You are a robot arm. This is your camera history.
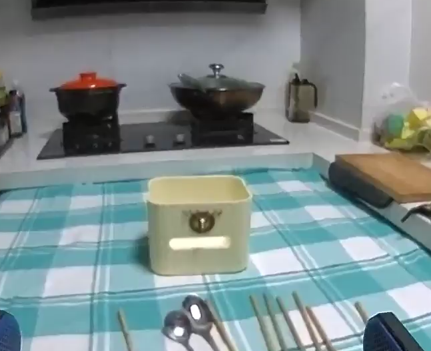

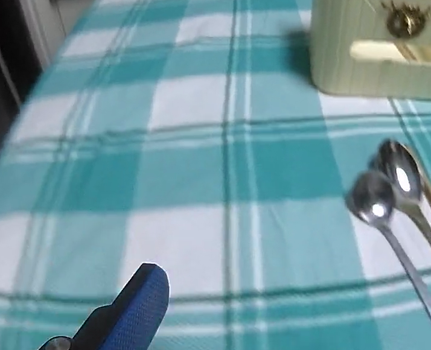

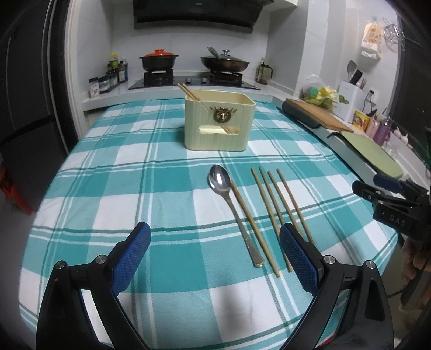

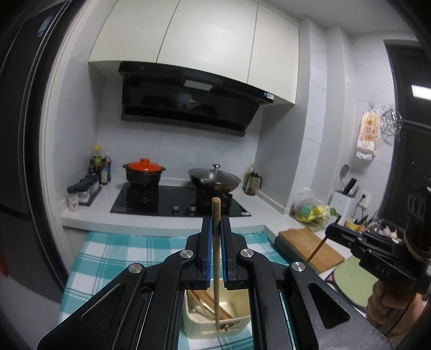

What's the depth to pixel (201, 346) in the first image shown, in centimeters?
47.4

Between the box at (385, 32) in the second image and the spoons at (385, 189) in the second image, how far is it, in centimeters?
15.3

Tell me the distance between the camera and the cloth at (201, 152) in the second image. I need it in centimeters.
33.3

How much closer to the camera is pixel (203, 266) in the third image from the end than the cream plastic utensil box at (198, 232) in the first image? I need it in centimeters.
35.4

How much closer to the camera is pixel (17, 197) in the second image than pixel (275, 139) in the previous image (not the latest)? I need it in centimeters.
15.4

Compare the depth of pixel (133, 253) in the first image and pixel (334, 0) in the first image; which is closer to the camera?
pixel (133, 253) in the first image

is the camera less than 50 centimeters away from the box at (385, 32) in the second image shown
yes

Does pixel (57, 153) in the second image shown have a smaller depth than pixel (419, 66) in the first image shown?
yes

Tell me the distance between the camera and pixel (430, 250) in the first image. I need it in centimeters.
67.6

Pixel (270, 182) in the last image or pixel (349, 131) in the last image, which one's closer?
pixel (349, 131) in the last image

